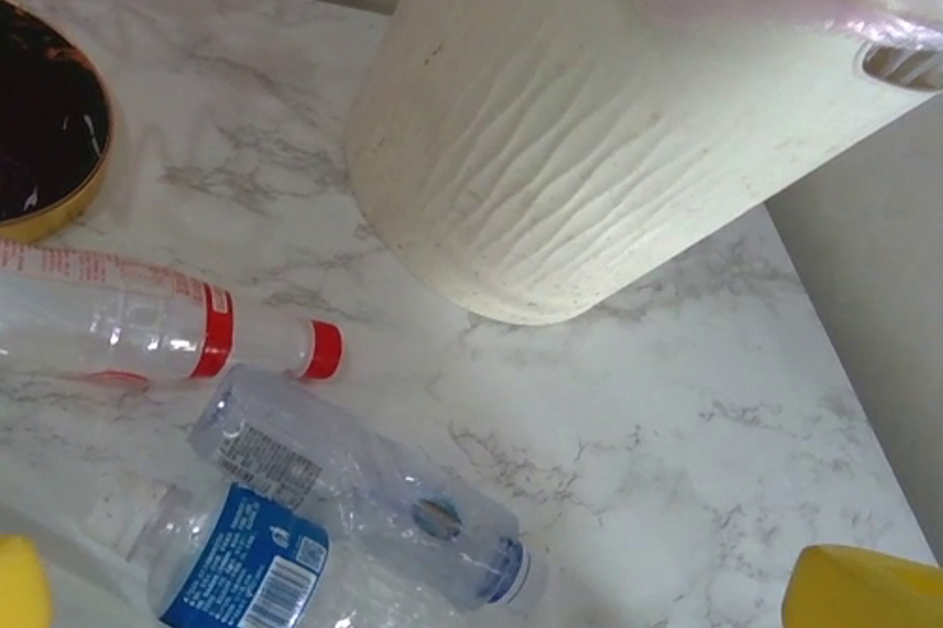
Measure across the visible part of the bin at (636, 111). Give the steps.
True span ≈ 28.7 cm
Edge pixels: (351, 115), (902, 115)
Apparent span = 902 - 351 = 551 px
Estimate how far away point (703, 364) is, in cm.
54.6
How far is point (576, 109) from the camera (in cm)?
32.1
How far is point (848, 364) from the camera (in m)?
0.68
